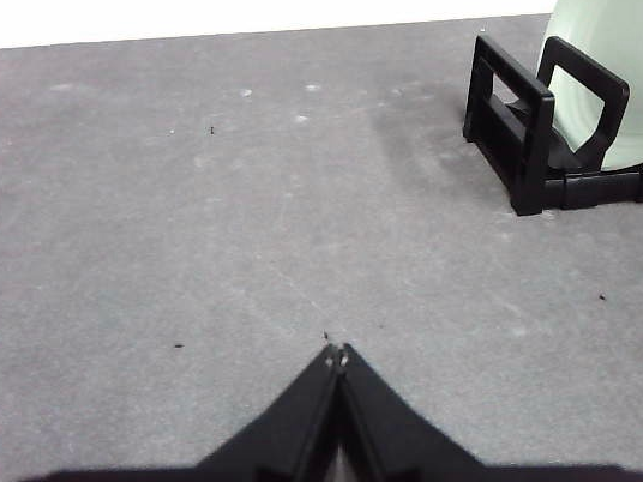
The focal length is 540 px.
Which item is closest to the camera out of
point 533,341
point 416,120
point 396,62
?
point 533,341

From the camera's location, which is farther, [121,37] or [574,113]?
[121,37]

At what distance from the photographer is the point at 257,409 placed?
232 millimetres

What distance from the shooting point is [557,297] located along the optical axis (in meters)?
0.278

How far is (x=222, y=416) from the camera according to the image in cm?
23.0

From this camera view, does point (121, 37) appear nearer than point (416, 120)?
No

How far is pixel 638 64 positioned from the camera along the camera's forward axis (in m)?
0.360

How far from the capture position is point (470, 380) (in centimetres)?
23.9

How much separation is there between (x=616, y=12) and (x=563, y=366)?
281 millimetres

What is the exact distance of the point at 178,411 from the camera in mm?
234

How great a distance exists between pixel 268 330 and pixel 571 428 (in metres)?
0.142

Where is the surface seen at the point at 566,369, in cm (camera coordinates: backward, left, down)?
(-24.0, -11.0, 5.8)

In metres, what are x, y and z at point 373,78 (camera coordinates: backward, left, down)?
(-0.540, -0.052, -0.161)

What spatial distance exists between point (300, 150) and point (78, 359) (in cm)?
22.9

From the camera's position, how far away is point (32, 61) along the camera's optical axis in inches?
24.24

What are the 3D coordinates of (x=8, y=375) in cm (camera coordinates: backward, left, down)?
(-25.3, 14.3, 6.2)

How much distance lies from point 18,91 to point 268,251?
1.227 feet

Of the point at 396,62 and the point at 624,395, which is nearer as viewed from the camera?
the point at 624,395

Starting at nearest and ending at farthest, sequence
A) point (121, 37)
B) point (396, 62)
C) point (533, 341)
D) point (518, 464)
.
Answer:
point (518, 464) < point (533, 341) < point (396, 62) < point (121, 37)

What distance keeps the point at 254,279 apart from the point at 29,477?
0.136 m

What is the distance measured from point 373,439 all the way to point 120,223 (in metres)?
0.301

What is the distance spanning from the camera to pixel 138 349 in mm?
263

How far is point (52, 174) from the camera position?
1.330 ft
